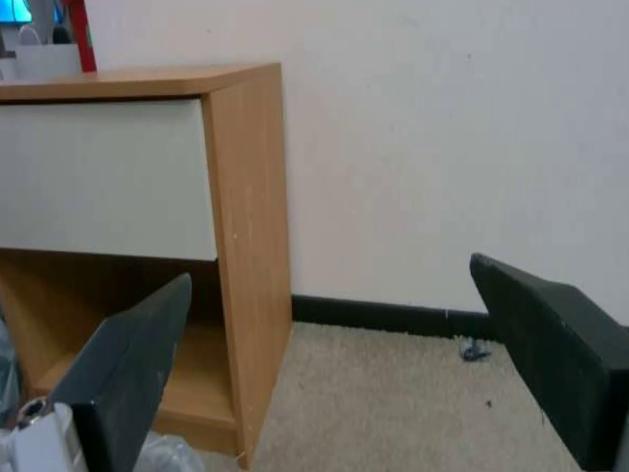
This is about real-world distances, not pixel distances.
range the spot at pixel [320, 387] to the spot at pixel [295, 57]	501 millimeters
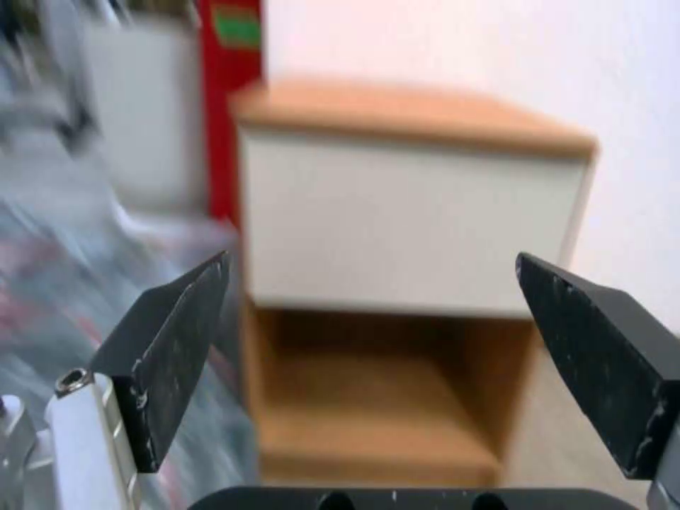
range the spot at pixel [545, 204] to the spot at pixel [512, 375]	217 millimeters
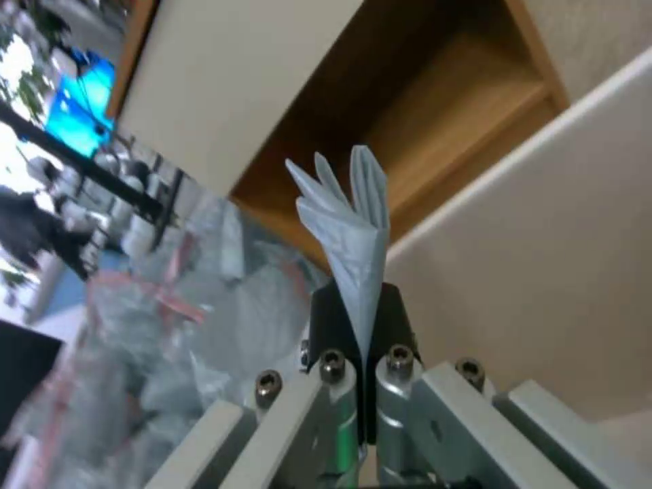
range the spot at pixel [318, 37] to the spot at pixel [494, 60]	266 millimeters
